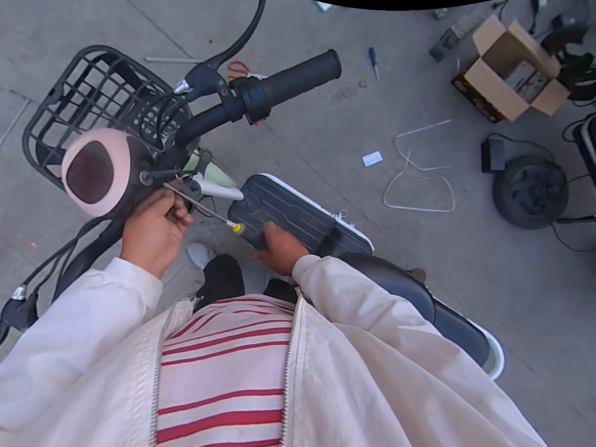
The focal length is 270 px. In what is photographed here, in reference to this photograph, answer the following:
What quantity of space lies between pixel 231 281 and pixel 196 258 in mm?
324

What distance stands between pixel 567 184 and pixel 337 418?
1859mm

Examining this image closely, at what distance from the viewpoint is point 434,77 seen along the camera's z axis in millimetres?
1466

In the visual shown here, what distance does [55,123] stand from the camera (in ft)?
1.999

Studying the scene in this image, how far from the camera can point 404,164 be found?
1434 millimetres

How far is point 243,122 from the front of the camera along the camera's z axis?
50.02 inches

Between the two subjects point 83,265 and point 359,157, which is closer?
point 83,265

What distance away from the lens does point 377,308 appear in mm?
352

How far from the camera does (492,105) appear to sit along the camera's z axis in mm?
1360

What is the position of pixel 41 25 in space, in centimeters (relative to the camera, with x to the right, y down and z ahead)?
(-127.6, -98.6, 133.7)

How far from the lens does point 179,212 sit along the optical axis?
0.403 metres

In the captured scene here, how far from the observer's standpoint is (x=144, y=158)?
394 millimetres

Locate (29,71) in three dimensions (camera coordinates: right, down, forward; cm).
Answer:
(-135.0, -76.7, 135.2)

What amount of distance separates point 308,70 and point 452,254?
1440mm

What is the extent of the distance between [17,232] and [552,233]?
9.012ft

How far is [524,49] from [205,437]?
1.806m

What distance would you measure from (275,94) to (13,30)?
1.862 metres

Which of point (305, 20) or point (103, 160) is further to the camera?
point (305, 20)

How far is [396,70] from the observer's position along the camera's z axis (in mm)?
1451

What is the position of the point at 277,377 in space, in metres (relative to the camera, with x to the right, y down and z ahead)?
(-0.015, 0.114, 0.204)
